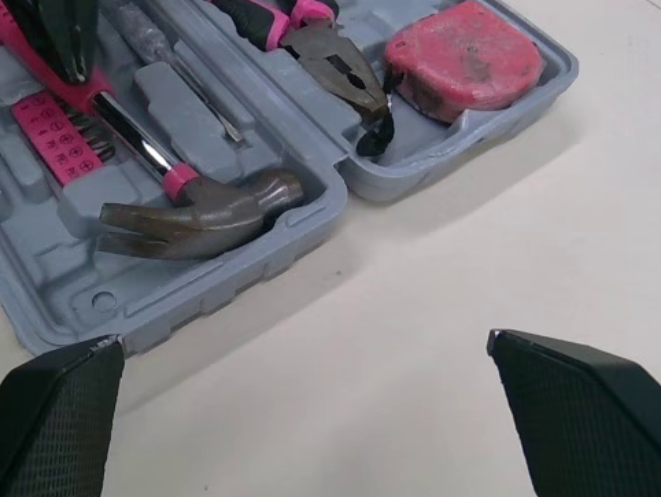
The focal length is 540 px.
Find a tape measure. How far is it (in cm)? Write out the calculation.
Location: (462, 56)
Endpoints: (404, 97), (521, 30)
Apparent size = sqrt((521 - 404)^2 + (97 - 30)^2) = 135 px
Physical size ≈ 6.1 cm
Depth = focal length * physical size / apparent size = 540 * 6.1 / 135 = 24.4 cm
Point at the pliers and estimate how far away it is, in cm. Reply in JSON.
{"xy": [292, 21], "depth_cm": 24.6}
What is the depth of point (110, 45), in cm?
23.6
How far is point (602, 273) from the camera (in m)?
0.20
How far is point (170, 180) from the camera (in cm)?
18.8
